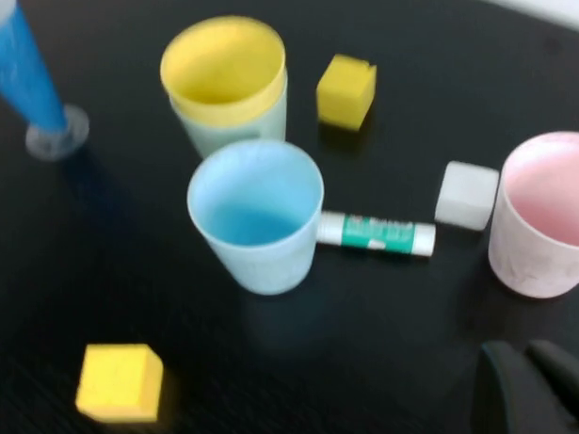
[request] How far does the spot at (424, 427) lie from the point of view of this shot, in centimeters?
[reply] Close to 32.7 cm.
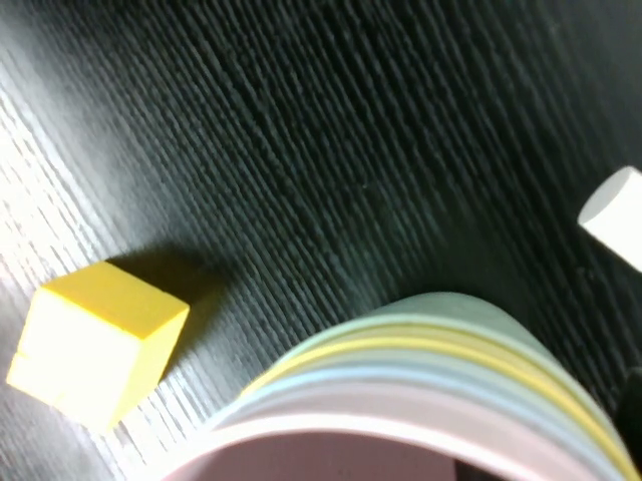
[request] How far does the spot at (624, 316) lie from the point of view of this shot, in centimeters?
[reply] Close to 18.3 cm.
